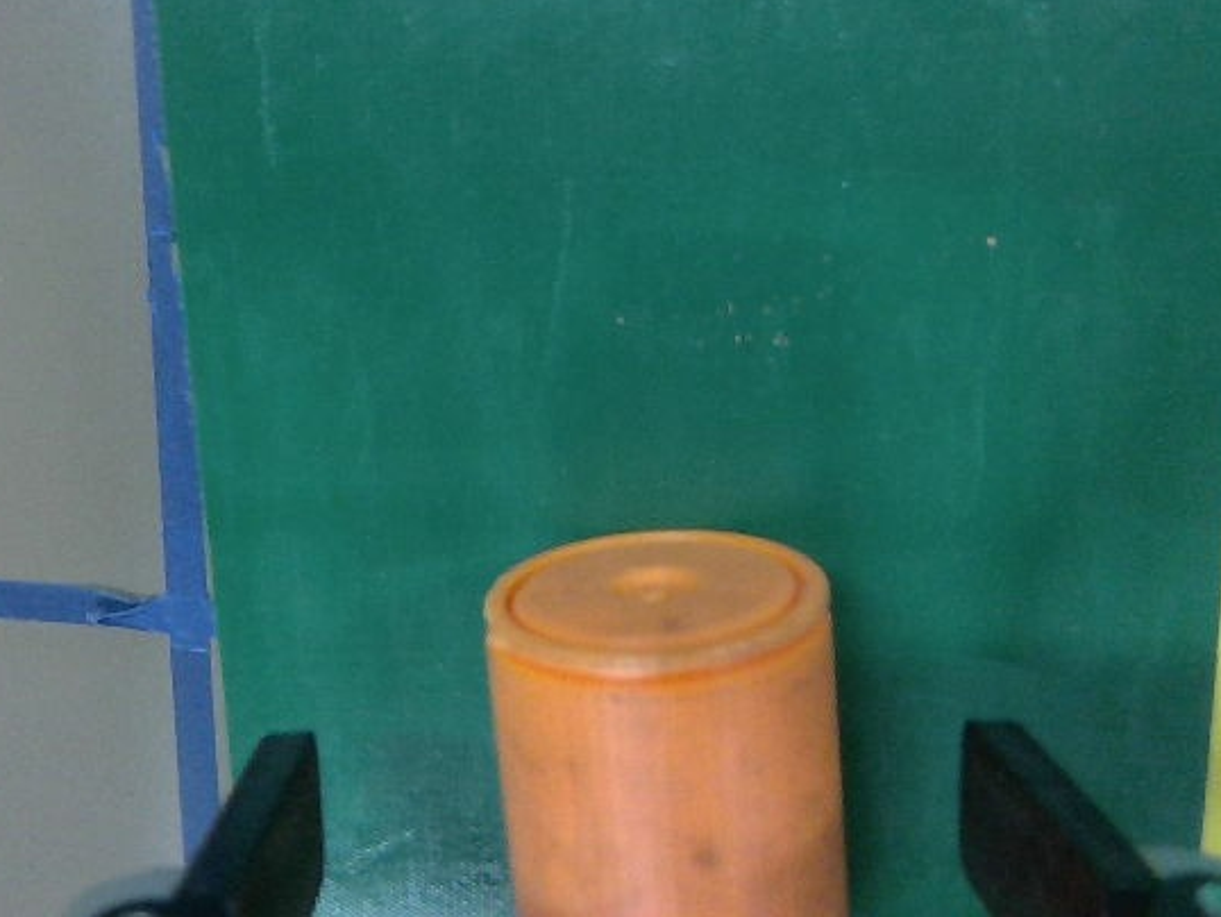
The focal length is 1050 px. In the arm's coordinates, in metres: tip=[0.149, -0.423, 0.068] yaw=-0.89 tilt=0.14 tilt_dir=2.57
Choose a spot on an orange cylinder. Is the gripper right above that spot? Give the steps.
Orange cylinder: at (659, 657)
Where the gripper would land: (636, 759)
Offset right in the image ≈ 0.005 m
Offset up in the image ≈ 0.028 m
Image right, in the arm's axes = (cos(yaw), sin(yaw)) = (cos(-0.89), sin(-0.89)) = (0.629, -0.777)
Image up, in the arm's axes = (-sin(yaw), cos(yaw)) = (0.777, 0.629)
Move = offset right × image right + offset up × image up = 0.005 × (0.629, -0.777) + 0.028 × (0.777, 0.629) = (0.025, 0.014) m
New position = tip + move = (0.149, -0.423) + (0.025, 0.014) = (0.174, -0.409) m
Length of the move = √(0.025² + 0.014²) = 0.029 m
Lined up (within 0.02 m)? 0.029 ≥ 0.02, so no
